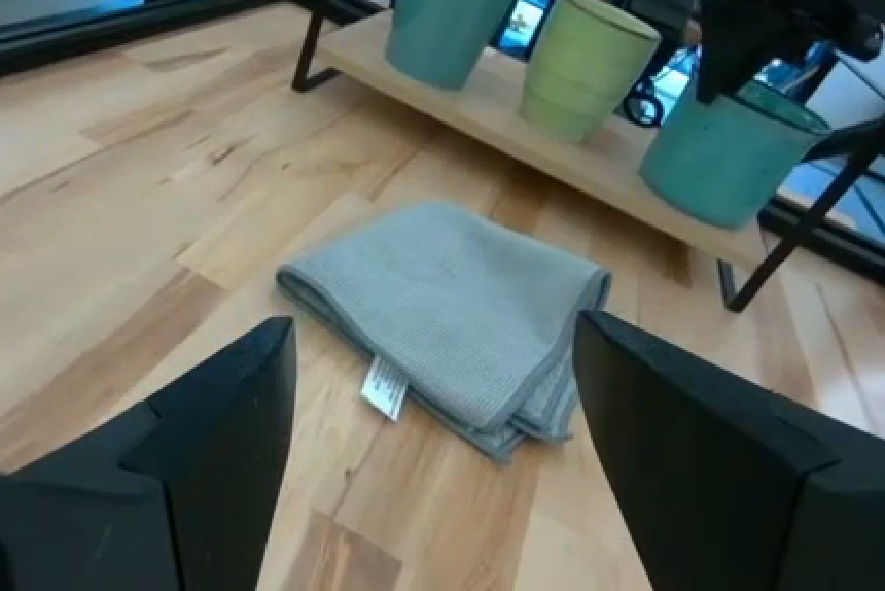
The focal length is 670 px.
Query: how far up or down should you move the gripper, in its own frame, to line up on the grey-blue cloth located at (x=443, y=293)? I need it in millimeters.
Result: The up/down offset of the grey-blue cloth located at (x=443, y=293) from the tool axis, in the gripper's frame, is 111 mm down.
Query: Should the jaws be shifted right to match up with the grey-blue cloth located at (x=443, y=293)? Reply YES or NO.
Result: YES.
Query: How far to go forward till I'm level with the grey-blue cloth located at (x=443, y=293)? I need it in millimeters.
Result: Along where the gripper points, the separation between its tips and the grey-blue cloth located at (x=443, y=293) is 251 mm.
